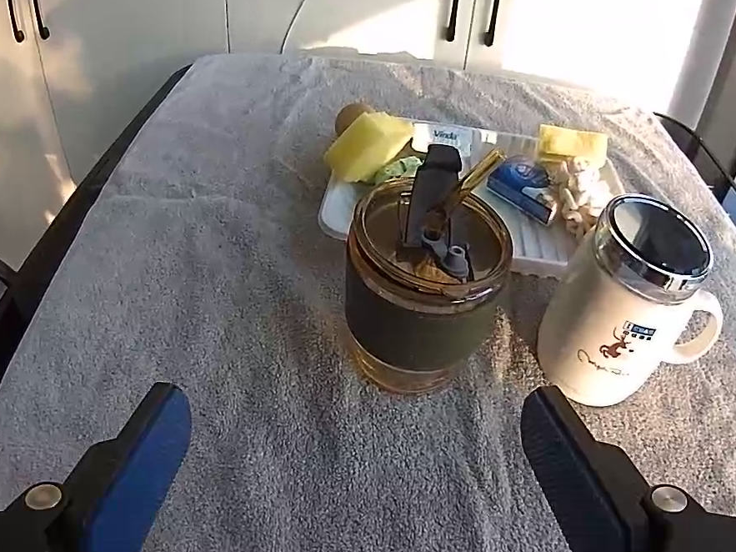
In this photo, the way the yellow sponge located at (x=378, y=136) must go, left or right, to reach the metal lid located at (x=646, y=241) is right.
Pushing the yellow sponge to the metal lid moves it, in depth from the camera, closer
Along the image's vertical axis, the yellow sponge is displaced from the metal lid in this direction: up.
